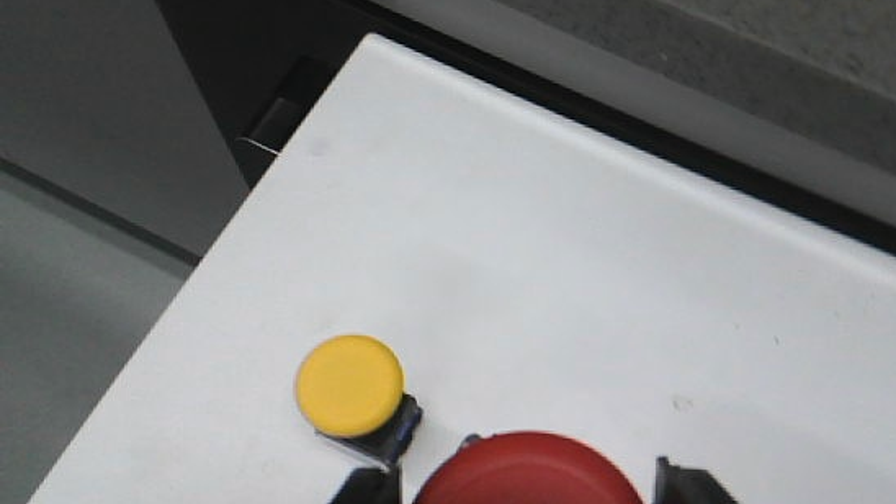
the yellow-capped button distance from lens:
285 millimetres
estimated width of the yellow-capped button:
37 millimetres
